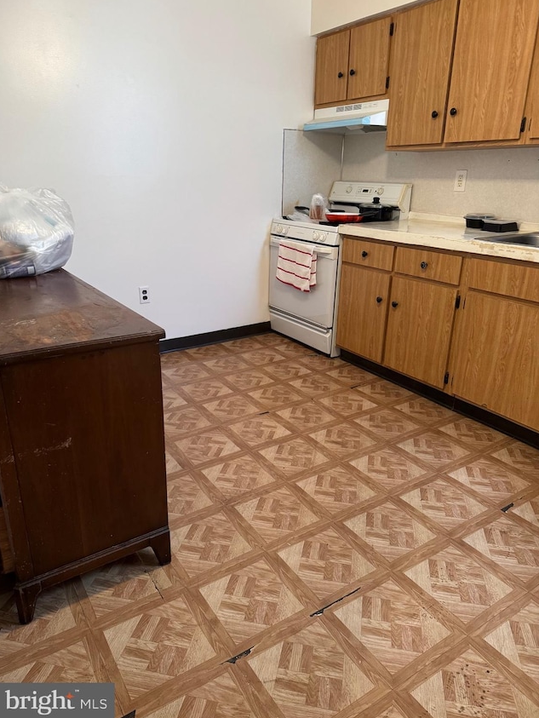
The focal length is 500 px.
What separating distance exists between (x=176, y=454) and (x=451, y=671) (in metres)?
1.38

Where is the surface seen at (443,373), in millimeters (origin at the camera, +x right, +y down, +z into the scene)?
(942, 78, 2710)

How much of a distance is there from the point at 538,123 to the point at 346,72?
61.1 inches

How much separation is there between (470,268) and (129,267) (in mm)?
2069

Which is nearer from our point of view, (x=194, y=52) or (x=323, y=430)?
(x=323, y=430)

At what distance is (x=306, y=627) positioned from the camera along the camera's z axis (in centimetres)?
143

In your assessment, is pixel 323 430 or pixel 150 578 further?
pixel 323 430

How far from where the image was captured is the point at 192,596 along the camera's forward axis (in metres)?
1.52

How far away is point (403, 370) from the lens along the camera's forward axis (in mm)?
2962

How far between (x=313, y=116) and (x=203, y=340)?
1880 mm

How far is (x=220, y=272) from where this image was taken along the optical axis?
365cm

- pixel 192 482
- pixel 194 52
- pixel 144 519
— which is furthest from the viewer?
pixel 194 52

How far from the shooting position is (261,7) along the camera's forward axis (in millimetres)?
3312

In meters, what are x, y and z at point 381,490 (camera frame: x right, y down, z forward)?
(0.46, 0.54, 2.06)

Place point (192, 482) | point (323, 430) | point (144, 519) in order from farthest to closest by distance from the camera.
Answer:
1. point (323, 430)
2. point (192, 482)
3. point (144, 519)

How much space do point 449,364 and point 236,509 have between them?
1432mm

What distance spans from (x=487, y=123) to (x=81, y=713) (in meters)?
2.92

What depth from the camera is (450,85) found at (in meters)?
2.72

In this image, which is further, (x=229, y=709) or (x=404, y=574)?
(x=404, y=574)

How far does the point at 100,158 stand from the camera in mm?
2989

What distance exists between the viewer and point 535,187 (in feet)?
8.96

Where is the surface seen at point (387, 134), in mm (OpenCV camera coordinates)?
(749, -1422, 3158)

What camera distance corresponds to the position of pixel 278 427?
255 centimetres
